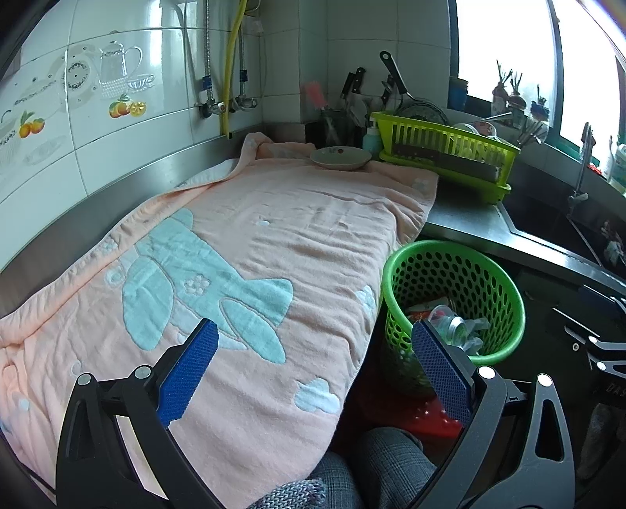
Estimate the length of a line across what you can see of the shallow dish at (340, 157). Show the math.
Actual span ≈ 17.6 cm
Edges: (310, 158), (371, 158)
Apparent span = 371 - 310 = 61 px
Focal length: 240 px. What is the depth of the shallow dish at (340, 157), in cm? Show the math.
Distance from the camera = focal length · actual span / apparent span = 240 · 17.6 / 61 = 69.2 cm
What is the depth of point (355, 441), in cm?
27.5
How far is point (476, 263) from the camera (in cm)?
40.7
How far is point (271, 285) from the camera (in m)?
0.298
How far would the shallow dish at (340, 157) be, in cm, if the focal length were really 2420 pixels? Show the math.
Distance from the camera = focal length · actual span / apparent span = 2420 · 17.6 / 61 = 698.2 cm
